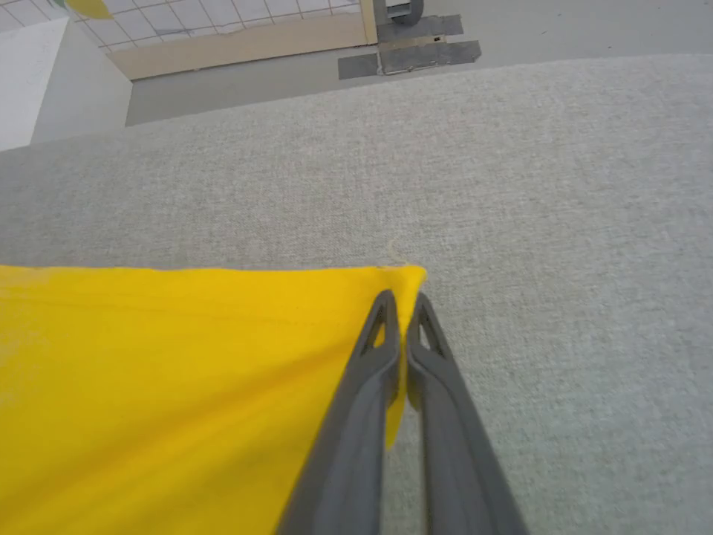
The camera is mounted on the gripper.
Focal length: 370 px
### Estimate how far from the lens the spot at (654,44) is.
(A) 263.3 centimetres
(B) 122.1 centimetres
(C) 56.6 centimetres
C

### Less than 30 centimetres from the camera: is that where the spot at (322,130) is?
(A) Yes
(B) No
A

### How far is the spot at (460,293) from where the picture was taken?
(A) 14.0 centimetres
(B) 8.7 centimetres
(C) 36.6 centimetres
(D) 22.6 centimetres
A

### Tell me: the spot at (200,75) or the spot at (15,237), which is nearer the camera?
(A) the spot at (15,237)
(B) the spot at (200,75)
A

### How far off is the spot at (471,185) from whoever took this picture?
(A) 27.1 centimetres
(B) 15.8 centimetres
B

